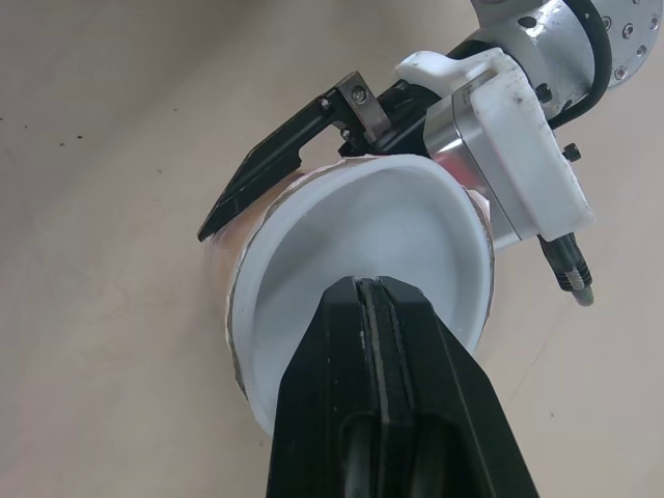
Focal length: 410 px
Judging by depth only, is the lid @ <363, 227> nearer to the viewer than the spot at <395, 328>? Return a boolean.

False

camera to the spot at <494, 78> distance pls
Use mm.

The depth is 102 millimeters.

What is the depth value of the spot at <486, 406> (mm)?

61 millimeters, roughly.

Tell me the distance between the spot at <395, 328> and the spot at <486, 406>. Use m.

Estimated: 0.019 meters.

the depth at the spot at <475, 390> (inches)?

Roughly 2.5 inches from the viewpoint.

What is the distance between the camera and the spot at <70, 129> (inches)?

Roughly 7.8 inches from the viewpoint.

